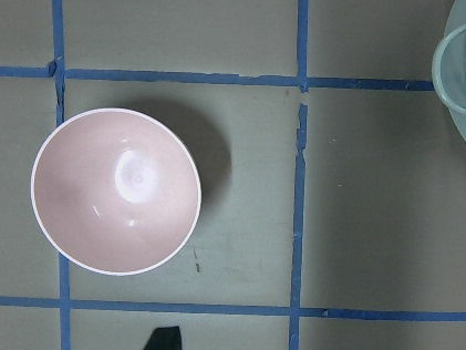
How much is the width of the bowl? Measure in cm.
I'd say 14.7 centimetres.
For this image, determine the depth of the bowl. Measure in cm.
I'd say 50.8 centimetres.
